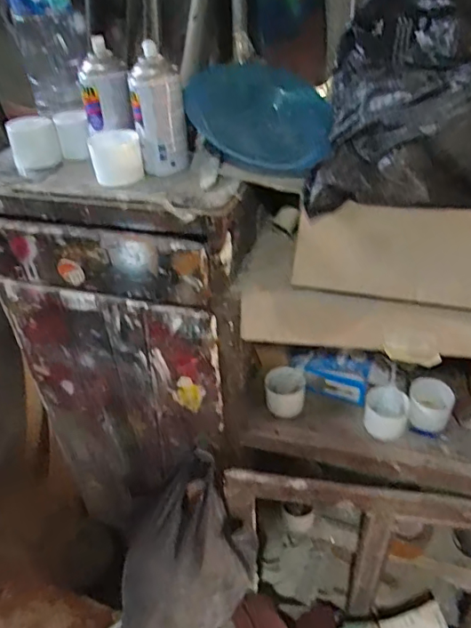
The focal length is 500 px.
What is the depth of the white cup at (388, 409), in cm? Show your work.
Edge pixels: (385, 385), (385, 441)
True span ≈ 9.0 cm
Apparent span = 441 - 385 = 56 px
Depth = focal length · true span / apparent span = 500 · 9.0 / 56 = 80.4 cm
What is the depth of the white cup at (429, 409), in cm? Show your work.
Edge pixels: (431, 377), (431, 435)
True span ≈ 9.0 cm
Apparent span = 435 - 377 = 58 px
Depth = focal length · true span / apparent span = 500 · 9.0 / 58 = 77.6 cm
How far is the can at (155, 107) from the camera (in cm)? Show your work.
Edge pixels: (145, 39), (169, 176)
True span ≈ 17.9 cm
Apparent span = √((169 - 145)² + (176 - 39)²) = 139 px
Depth = focal length · true span / apparent span = 500 · 17.9 / 139 = 64.4 cm
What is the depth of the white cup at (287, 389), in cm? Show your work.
Edge pixels: (285, 366), (285, 419)
True span ≈ 8.7 cm
Apparent span = 419 - 366 = 53 px
Depth = focal length · true span / apparent span = 500 · 8.7 / 53 = 82.1 cm
